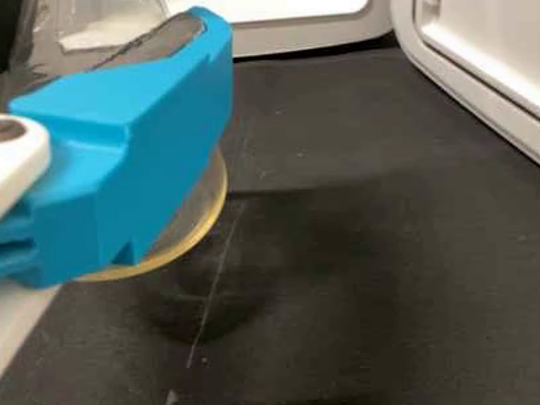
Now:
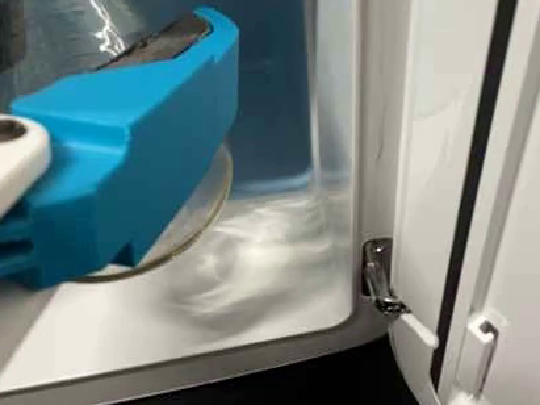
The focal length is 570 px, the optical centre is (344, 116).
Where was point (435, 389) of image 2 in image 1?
[415, 26]
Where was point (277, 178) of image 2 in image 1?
out of view
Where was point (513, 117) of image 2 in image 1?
out of view
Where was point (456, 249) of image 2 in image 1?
out of view
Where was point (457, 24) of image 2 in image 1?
out of view
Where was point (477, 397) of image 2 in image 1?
[437, 15]
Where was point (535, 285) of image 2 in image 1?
out of view
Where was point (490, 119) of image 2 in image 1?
out of view
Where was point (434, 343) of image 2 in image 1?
out of view
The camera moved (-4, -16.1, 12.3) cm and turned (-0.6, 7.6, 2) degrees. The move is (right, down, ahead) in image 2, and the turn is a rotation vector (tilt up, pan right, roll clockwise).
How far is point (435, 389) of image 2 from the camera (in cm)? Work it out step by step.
Same point in image 1: (415, 26)
Lens distortion: small
Without the rotation = (415, 26) rotated by (0.6, -7.6, -2) degrees = (336, 19)
Disparity in y = 19 - 389 = -370 px
Pixels from centre = 19 - 116 = -97 px
Depth = (focal length × move down - pixels from centre × move ahead) / disparity = (570 × (-16.1) - (-97) × 12.3) / (-370) = (-9177 - (-1193.1)) / (-370) = -7983.9 / (-370) = 21.6 cm
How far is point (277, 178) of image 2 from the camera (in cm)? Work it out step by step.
Same point in image 1: out of view, so can't triangulate
Depth by eye ≈ 31.3 cm
